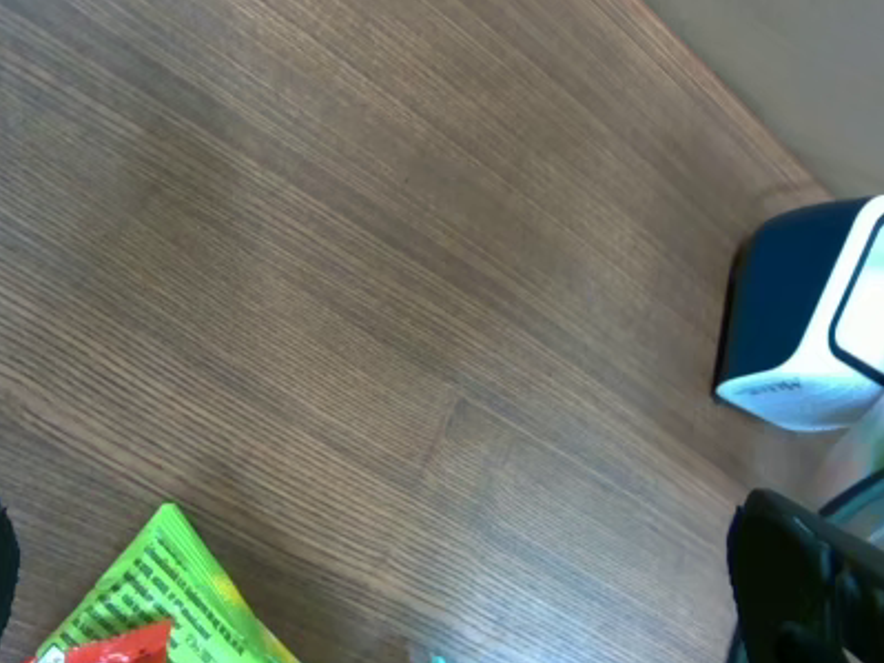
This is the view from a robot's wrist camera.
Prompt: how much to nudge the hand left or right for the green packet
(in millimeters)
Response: Left 68 mm

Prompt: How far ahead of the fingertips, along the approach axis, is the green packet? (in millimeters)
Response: 95 mm

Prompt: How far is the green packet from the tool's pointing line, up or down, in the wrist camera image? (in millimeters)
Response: Down 119 mm

